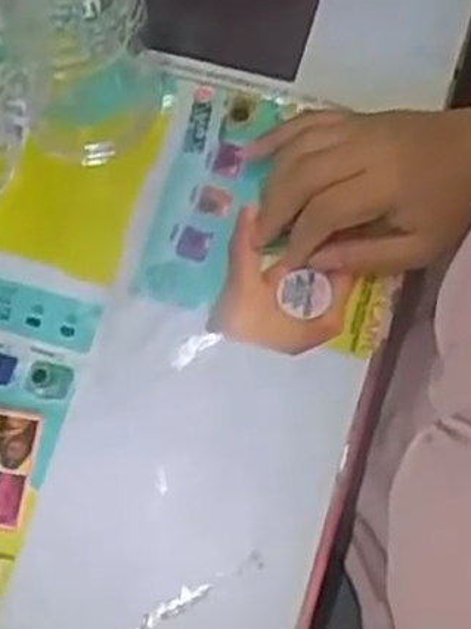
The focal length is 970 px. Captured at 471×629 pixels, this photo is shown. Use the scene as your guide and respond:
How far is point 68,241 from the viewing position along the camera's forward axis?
20.91 inches

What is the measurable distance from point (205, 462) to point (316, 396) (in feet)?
0.22

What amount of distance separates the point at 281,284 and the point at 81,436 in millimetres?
134

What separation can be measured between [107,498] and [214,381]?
0.271 ft

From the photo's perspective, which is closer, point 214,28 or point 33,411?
point 33,411

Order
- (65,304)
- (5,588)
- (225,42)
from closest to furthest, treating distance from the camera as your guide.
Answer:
(5,588), (65,304), (225,42)

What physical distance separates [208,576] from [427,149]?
0.773 ft

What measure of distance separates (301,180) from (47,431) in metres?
0.18

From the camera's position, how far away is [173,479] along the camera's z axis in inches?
19.41

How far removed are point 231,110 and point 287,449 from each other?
195 millimetres

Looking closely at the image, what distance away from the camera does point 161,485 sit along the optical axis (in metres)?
0.49

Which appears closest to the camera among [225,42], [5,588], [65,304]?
[5,588]

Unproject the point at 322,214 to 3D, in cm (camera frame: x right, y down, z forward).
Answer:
(4.3, -4.9, 49.5)

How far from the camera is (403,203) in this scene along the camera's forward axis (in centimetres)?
48.9

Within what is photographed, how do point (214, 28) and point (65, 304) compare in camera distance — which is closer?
point (65, 304)

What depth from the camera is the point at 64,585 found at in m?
0.47

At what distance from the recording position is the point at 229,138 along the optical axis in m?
0.55

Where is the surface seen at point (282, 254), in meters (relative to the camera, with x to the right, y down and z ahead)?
(0.025, -0.031, 0.526)

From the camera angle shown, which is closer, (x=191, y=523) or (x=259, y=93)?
(x=191, y=523)

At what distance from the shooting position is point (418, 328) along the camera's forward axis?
1.940 ft

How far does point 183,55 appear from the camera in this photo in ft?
1.86

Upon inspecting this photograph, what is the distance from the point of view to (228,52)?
57.0 centimetres

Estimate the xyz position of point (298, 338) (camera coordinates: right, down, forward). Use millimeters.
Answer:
(33, 14, 517)
